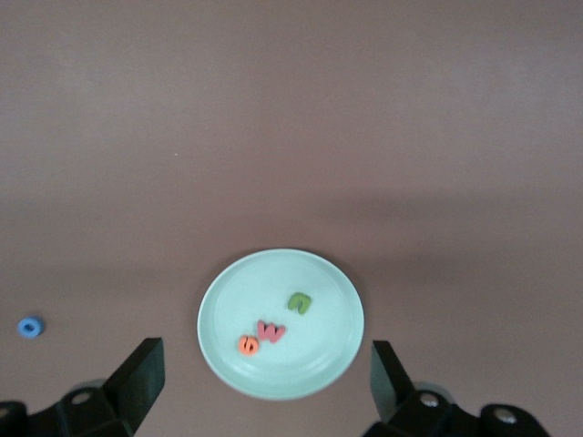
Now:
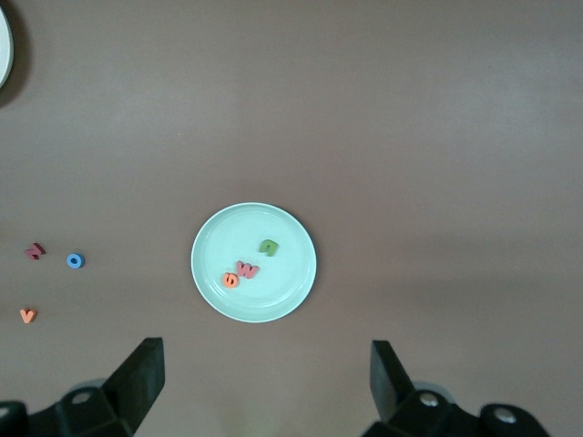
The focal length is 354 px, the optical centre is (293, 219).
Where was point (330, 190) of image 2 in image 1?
[380, 227]
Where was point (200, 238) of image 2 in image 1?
[209, 296]
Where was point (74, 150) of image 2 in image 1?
[20, 178]
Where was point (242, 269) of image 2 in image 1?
[265, 331]
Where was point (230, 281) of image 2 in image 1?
[249, 347]
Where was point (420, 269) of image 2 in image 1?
[488, 320]
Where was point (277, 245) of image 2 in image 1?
[310, 299]
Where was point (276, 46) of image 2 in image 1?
[311, 32]
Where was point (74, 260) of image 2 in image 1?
[29, 327]
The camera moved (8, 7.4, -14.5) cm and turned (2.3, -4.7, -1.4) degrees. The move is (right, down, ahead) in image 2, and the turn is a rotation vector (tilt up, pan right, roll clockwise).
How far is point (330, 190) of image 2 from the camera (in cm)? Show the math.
Match in image 1: (380, 227)
Lens distortion: small
Corrected for the turn = (380, 227) rotated by (-2.3, 4.7, 1.4) degrees = (411, 244)
Disparity in x = 411 - 330 = 81 px
Pixels from centre = 411 - 293 = 118 px
Depth = (focal length × move right - pixels from centre × move ahead) / disparity = (354 × 8 - 118 × (-14.5)) / 81 = (2832 - (-1711)) / 81 = 4543 / 81 = 56.1 cm
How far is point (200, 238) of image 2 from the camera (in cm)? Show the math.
Match in image 1: (209, 296)
Lens distortion: small
Corrected for the turn = (209, 296) rotated by (-2.3, 4.7, 1.4) degrees = (237, 308)
Disparity in y = 308 - 238 = 70 px
Pixels from centre = 308 - 219 = 89 px
Depth = (focal length × move down - pixels from centre × move ahead) / disparity = (354 × 7.4 - 89 × (-14.5)) / 70 = (2619.6 - (-1290.5)) / 70 = 3910.1 / 70 = 55.9 cm
